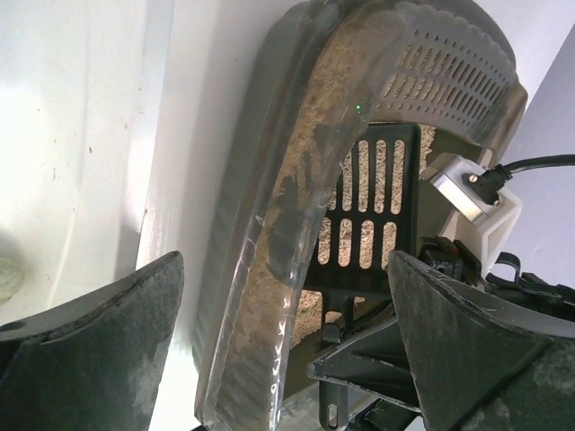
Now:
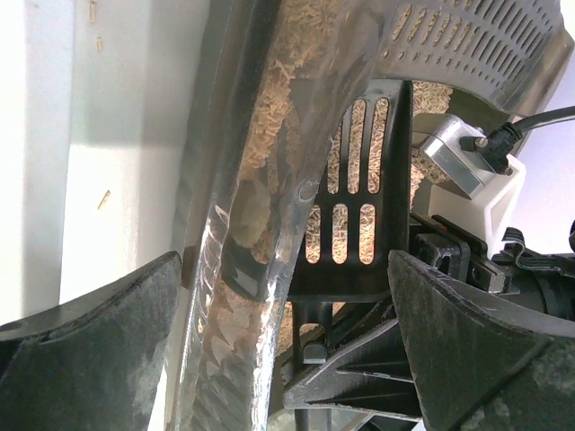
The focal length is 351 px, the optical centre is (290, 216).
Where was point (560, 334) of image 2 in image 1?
on the gripper
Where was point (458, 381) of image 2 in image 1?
on the gripper
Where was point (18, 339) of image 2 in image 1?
on the gripper
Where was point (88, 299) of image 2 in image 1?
on the gripper
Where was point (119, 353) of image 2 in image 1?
on the gripper
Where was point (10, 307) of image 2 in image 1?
hidden
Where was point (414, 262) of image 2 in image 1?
on the gripper
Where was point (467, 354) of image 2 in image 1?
on the gripper
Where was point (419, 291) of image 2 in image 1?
on the gripper
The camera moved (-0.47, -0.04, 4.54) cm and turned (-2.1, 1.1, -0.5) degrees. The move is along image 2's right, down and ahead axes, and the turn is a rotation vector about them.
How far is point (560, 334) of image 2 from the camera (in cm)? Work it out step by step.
In image 1: it moves with the camera, so can't triangulate
Depth ≈ 6.0 cm
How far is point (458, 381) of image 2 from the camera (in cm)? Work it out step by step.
In image 1: it moves with the camera, so can't triangulate
Depth ≈ 8.9 cm
